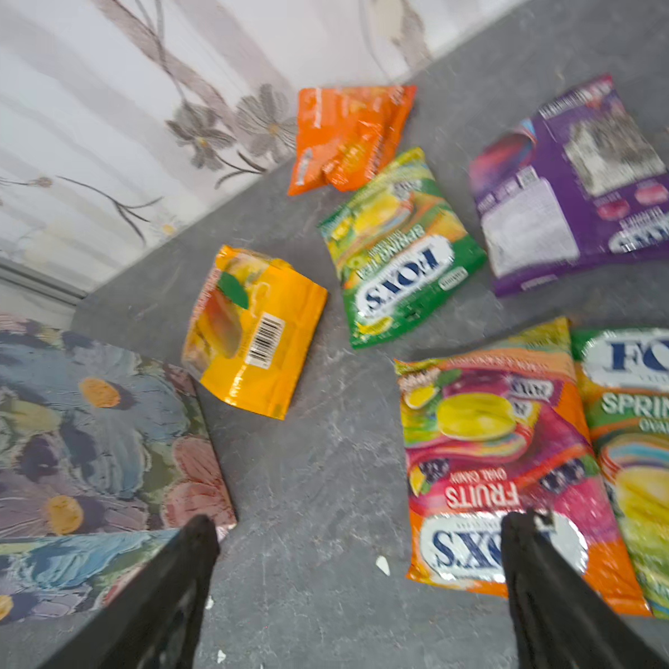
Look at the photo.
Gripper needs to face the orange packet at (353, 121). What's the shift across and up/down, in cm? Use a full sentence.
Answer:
Pointing the fingers straight at the orange packet at (353, 121) calls for a shift of 0.1 centimetres right and 8.9 centimetres up.
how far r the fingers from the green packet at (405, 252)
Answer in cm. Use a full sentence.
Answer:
The gap from the gripper tips to the green packet at (405, 252) is around 26.6 centimetres.
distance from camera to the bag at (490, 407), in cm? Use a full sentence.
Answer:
From where the picture was taken, the bag at (490, 407) is about 25.0 centimetres away.
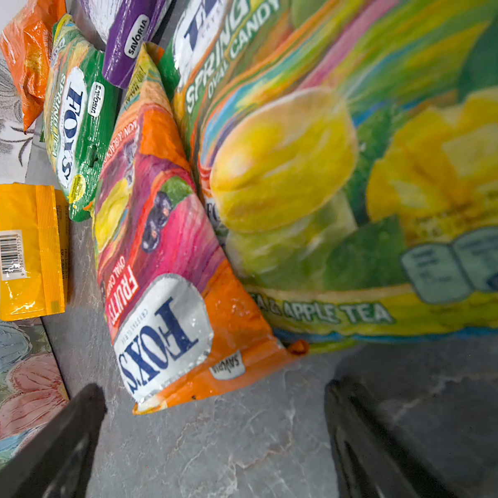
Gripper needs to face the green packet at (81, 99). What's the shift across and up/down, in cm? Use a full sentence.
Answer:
Pointing the fingers straight at the green packet at (81, 99) calls for a shift of 10.4 centimetres left and 8.3 centimetres up.
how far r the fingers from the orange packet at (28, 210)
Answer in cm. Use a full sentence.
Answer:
The gap from the gripper tips to the orange packet at (28, 210) is around 28.6 centimetres.
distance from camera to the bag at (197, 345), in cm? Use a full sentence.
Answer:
From where the picture was taken, the bag at (197, 345) is about 10.4 centimetres away.
